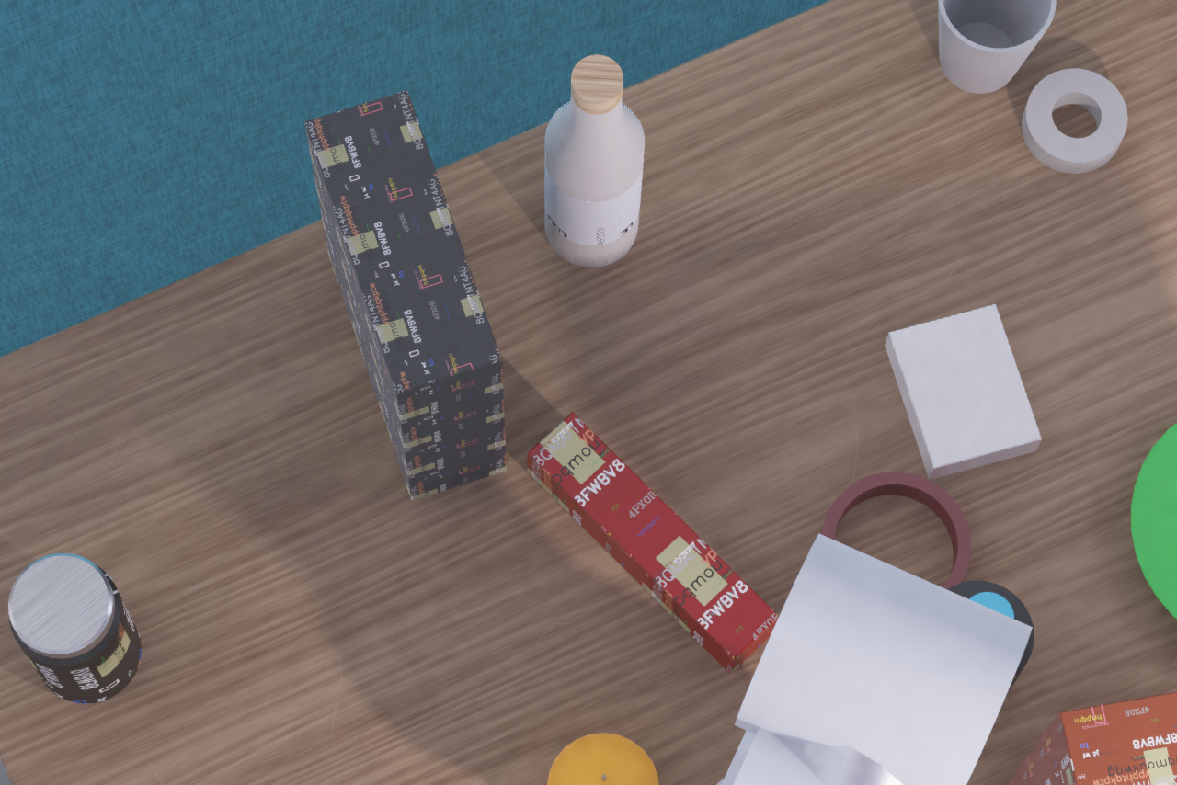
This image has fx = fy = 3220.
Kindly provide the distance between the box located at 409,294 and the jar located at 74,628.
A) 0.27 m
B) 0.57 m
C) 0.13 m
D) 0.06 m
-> A) 0.27 m
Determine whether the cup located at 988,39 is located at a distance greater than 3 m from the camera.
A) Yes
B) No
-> B) No
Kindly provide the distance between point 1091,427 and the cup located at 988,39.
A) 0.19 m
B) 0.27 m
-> B) 0.27 m
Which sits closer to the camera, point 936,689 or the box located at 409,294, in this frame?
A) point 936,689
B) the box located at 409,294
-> A) point 936,689
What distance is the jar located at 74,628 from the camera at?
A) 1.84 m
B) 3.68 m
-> A) 1.84 m
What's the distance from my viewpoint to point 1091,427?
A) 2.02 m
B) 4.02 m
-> A) 2.02 m
